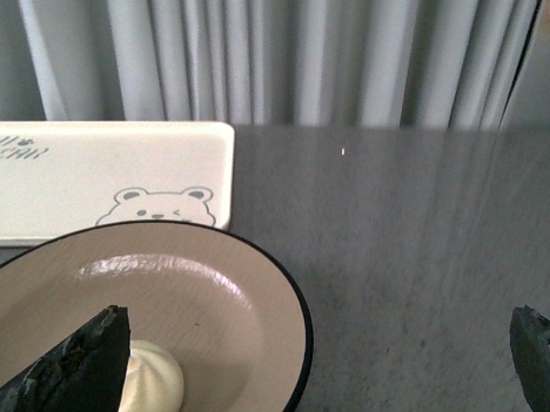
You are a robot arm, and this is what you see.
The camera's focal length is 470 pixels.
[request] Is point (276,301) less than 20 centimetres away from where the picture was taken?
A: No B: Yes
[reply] A: No
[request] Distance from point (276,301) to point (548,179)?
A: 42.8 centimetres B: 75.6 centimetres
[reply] A: 42.8 centimetres
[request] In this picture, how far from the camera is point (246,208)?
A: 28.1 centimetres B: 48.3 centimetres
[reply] B: 48.3 centimetres
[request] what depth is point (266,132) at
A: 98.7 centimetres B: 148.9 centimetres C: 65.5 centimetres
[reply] C: 65.5 centimetres
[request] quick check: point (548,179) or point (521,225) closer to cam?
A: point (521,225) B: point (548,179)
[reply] A: point (521,225)
